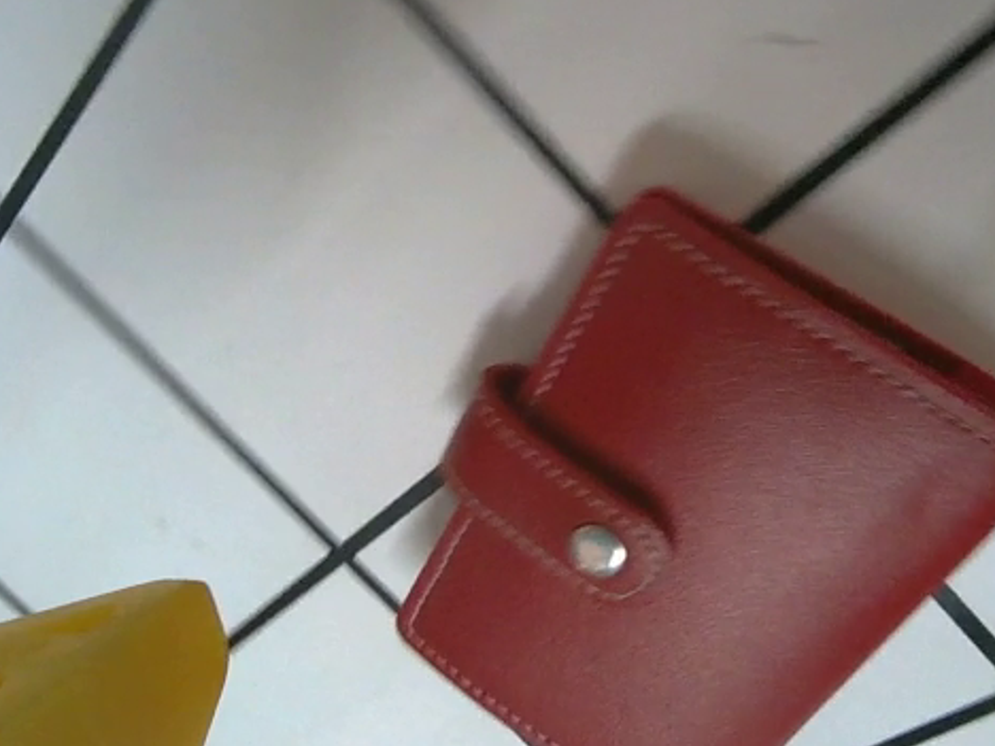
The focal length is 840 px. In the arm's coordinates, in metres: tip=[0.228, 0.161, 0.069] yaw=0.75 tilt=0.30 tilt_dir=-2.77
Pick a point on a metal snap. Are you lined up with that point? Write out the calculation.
Metal snap: at (598, 545)
Where the gripper would land: (703, 441)
Offset right in the picture: about -0.016 m
Offset up in the picture: about -0.019 m
Picture right, in the arm's axes = (cos(yaw), sin(yaw)) = (cos(0.75), sin(0.75)) = (0.732, 0.682)
Picture up, in the arm's axes = (-sin(yaw), cos(yaw)) = (-0.682, 0.732)
Move = offset right * picture right + offset up * picture up = -0.016 * (0.732, 0.682) + (-0.019) * (-0.682, 0.732) = (0.001, -0.025) m
New position = tip + move = (0.228, 0.161) + (0.001, -0.025) = (0.229, 0.136) m
Length of the move = sqrt(0.001^2 + (-0.025)^2) = 0.025 m
Lined up (within 0.02 m)? 0.025 >= 0.02, so no
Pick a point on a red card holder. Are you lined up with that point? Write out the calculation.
Red card holder: at (743, 581)
Where the gripper would land: (703, 441)
Offset right in the picture: about 0.007 m
Offset up in the picture: about -0.025 m
Picture right, in the arm's axes = (cos(yaw), sin(yaw)) = (cos(0.75), sin(0.75)) = (0.732, 0.682)
Picture up, in the arm's axes = (-sin(yaw), cos(yaw)) = (-0.682, 0.732)
Move = offset right * picture right + offset up * picture up = 0.007 * (0.732, 0.682) + (-0.025) * (-0.682, 0.732) = (0.022, -0.014) m
New position = tip + move = (0.228, 0.161) + (0.022, -0.014) = (0.250, 0.147) m
Length of the move = sqrt(0.022^2 + (-0.014)^2) = 0.026 m
Lined up (within 0.02 m)? 0.026 >= 0.02, so no
